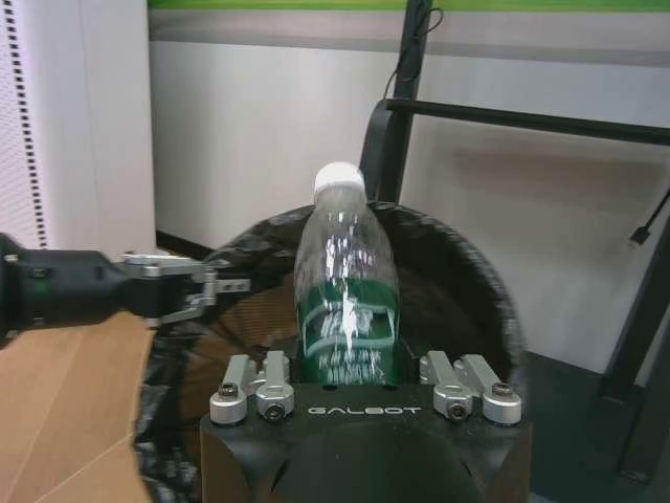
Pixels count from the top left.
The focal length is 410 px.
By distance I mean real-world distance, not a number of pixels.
Pixel (x=25, y=60) and pixel (x=74, y=22) sit about 5 inches from each other.
Looking through the camera, pixel (x=222, y=190) is about 51 inches away.
Judging by eye, pixel (x=213, y=268) is 12 inches from the camera.
Pixel (x=230, y=132) is at a depth of 48 inches.
A string stretched from pixel (x=406, y=137) to pixel (x=230, y=132) would measure 24 inches.
From the lens, pixel (x=221, y=300) is about 12 inches away.
The estimated depth of pixel (x=406, y=137) from the camera is 34 inches.
